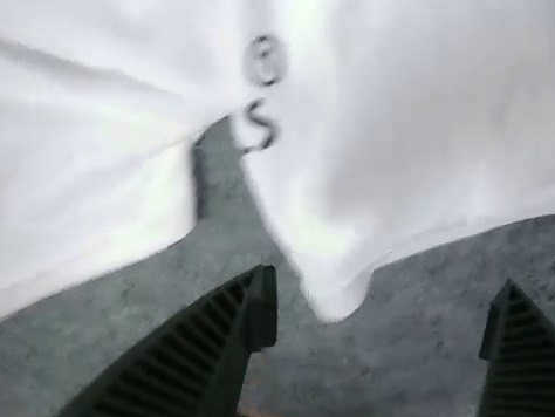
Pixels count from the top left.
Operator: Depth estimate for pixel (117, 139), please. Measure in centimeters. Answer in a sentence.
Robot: The distance from the camera to pixel (117, 139) is 18.2 centimeters.
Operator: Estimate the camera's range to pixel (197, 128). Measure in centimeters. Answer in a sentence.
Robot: Pixel (197, 128) is at a depth of 17.8 centimeters.
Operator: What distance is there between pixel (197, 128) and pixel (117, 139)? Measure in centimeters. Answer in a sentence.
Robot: The estimated distance from pixel (117, 139) to pixel (197, 128) is 2.8 centimeters.
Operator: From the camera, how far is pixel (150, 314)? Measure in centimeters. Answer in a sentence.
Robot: Along the camera's viewing axis, pixel (150, 314) is 21.8 centimeters out.
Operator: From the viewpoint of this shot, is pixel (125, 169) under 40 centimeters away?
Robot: Yes
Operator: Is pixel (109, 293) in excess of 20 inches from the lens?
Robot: No
